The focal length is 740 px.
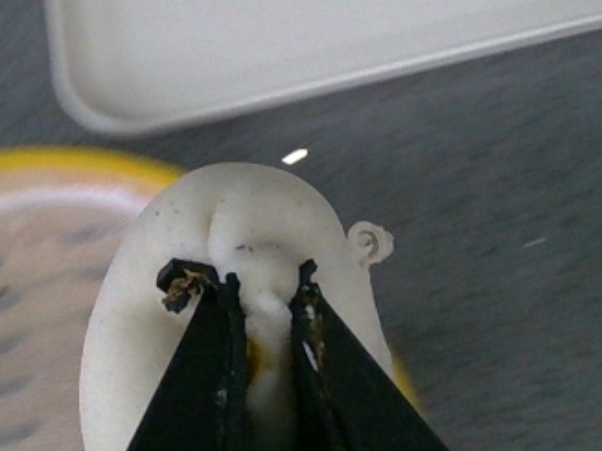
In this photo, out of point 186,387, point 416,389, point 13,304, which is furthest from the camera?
point 416,389

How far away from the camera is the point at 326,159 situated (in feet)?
0.938

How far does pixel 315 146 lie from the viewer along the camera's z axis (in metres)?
0.288

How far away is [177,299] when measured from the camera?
0.329 feet

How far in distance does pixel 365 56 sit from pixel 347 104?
24 millimetres

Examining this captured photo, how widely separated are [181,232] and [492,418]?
17.5 centimetres

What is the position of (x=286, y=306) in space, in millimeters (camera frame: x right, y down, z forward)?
(-2, 10, 92)

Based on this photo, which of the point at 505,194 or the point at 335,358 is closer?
the point at 335,358

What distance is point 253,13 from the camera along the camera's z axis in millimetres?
314

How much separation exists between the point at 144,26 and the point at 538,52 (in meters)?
0.165

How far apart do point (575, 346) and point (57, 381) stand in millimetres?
167

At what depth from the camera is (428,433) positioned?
75 mm

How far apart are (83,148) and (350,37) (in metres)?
0.120

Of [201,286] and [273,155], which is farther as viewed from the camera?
[273,155]

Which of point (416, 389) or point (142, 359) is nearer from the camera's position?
point (142, 359)

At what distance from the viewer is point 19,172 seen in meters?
0.209

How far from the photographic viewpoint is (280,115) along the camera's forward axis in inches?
11.58

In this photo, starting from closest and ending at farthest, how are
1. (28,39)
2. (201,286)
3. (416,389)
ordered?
(201,286) → (416,389) → (28,39)

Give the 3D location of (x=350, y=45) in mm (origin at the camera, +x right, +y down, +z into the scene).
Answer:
(20, -75, 307)

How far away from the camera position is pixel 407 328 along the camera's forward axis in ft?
0.857

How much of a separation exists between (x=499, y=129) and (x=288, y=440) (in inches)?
9.01

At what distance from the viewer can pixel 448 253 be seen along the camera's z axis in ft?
0.896

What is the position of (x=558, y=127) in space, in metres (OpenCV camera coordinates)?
(0.097, -0.038, 0.296)
